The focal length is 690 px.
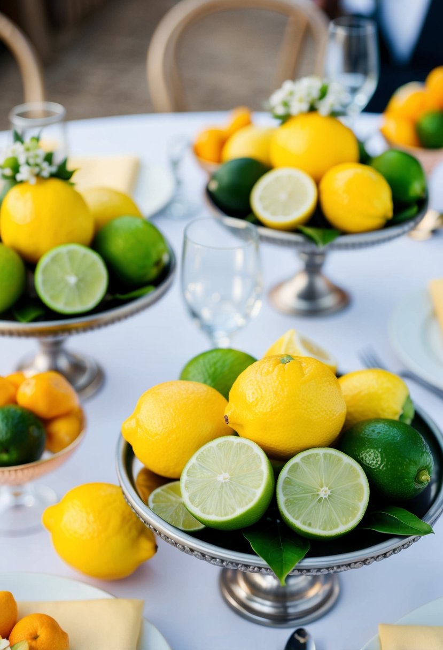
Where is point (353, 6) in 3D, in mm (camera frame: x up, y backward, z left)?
(1550, -3381, -643)

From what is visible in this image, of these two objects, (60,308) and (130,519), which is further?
(60,308)

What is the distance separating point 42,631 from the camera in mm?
496

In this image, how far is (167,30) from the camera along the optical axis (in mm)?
1796

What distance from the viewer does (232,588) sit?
629 millimetres

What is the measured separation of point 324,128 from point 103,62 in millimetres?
3846

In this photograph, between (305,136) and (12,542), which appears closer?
(12,542)

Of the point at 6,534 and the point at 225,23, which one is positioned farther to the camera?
the point at 225,23

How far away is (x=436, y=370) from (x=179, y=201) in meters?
0.59

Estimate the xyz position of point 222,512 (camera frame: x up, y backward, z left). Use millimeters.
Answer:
(-138, -508, -1)

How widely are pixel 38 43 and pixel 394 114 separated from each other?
3517mm

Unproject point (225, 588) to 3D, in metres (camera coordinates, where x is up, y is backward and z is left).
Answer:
(-0.24, -0.63, 0.00)

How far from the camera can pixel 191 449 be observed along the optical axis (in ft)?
1.83

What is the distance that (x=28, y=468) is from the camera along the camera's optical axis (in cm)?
63

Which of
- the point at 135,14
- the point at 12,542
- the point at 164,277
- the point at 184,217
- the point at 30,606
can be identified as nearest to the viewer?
the point at 30,606

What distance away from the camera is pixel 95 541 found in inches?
23.6

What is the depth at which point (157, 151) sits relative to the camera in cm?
146

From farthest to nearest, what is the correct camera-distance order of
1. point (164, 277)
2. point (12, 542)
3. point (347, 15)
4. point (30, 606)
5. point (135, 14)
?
point (135, 14) → point (347, 15) → point (164, 277) → point (12, 542) → point (30, 606)

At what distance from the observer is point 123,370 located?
3.05ft

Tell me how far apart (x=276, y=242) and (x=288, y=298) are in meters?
0.15

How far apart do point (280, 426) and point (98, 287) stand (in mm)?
361

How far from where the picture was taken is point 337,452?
0.53 metres

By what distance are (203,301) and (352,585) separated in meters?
0.38
